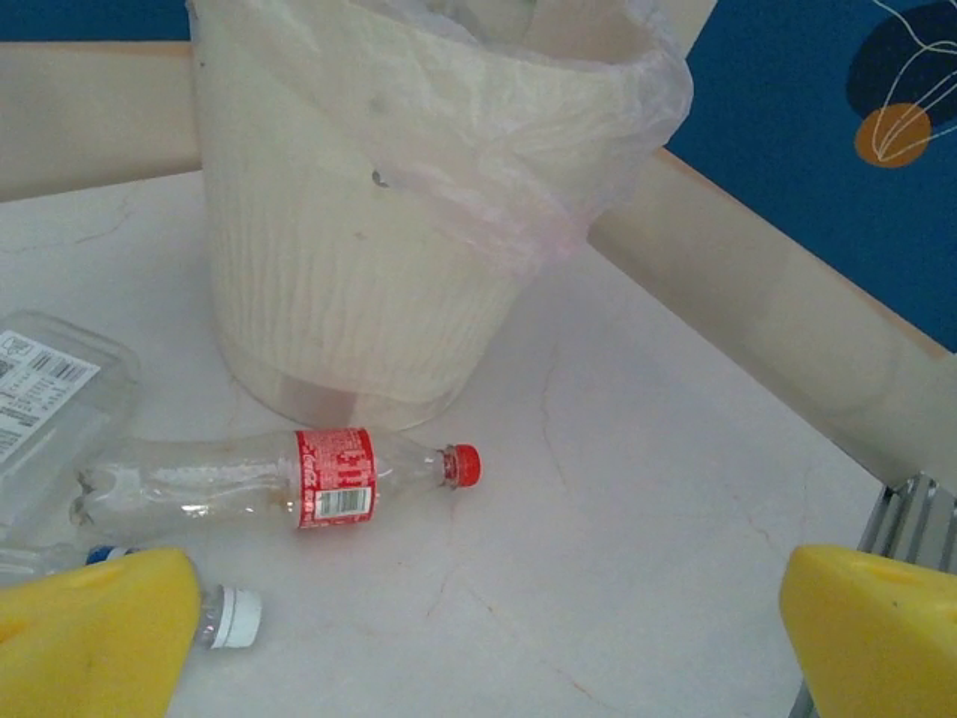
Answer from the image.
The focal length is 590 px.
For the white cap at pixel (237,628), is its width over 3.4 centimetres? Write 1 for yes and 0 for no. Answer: 0
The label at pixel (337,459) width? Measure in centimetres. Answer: 4.5 centimetres
